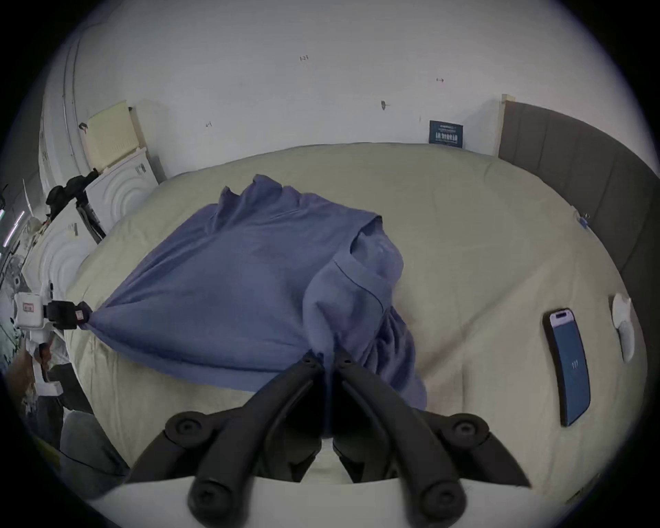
the point at (243,235) behind the point at (425,339) (depth) (centimetres): 10.8
the point at (242,173) behind the point at (248,214) (depth) (centimetres): 32.0
the point at (244,109) behind the point at (200,242) (depth) (centimetres): 49.2
the point at (453,235) distance to camera (centimetres): 25.2
Euclidean the point at (200,242)–the point at (242,173) (centimetres): 48.3
